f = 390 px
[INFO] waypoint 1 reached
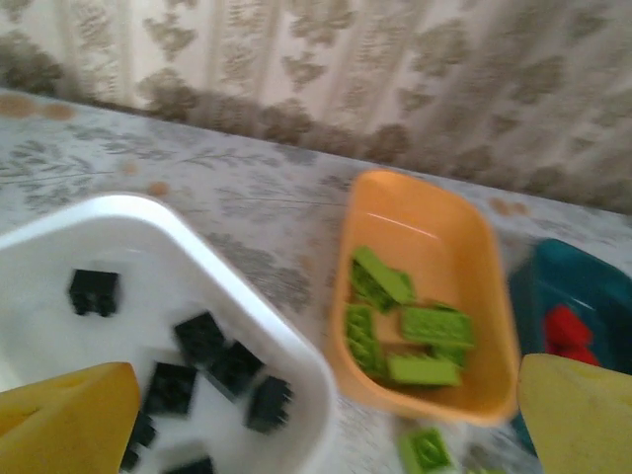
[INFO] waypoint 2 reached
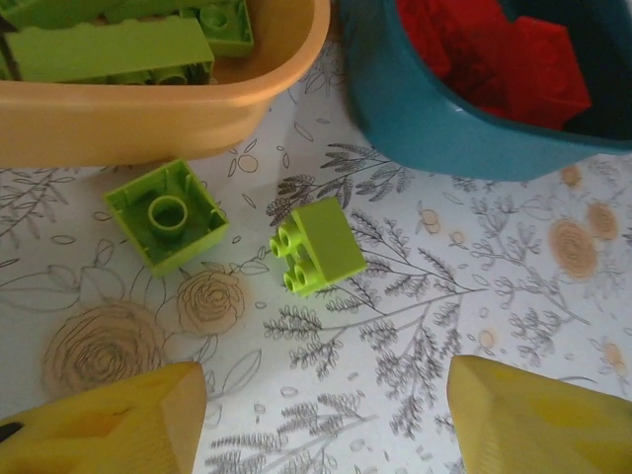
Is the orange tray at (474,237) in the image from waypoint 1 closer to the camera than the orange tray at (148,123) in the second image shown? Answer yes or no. no
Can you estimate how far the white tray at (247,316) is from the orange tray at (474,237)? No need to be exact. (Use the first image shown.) 0.27 metres
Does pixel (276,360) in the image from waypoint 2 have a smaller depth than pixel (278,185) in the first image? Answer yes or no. yes
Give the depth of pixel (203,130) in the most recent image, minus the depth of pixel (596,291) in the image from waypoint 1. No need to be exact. -0.34 metres
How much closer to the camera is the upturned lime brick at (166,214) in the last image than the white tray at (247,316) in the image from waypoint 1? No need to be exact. 0.15 metres
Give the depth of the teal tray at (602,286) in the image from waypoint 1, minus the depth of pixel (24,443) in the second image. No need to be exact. 0.40 metres
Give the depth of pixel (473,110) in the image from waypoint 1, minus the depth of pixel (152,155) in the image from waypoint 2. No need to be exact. 0.35 metres
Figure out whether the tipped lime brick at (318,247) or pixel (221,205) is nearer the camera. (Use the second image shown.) the tipped lime brick at (318,247)
